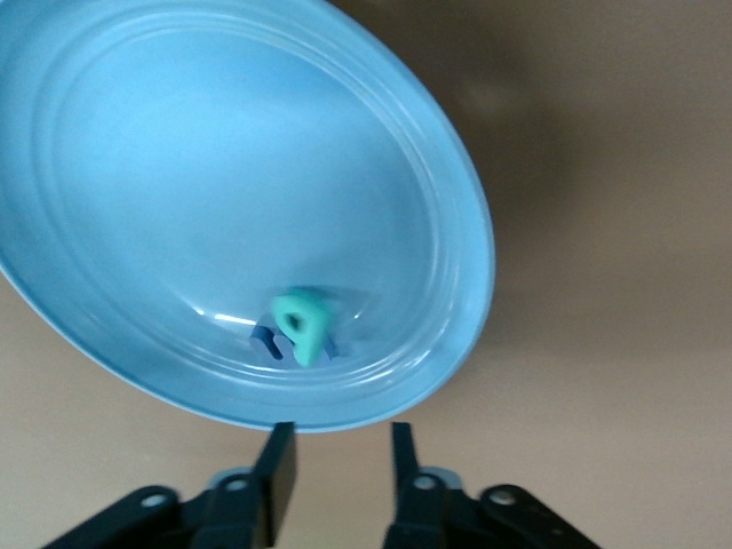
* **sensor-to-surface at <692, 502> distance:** 9.9 inches
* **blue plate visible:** Yes
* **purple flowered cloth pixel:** Not in this picture
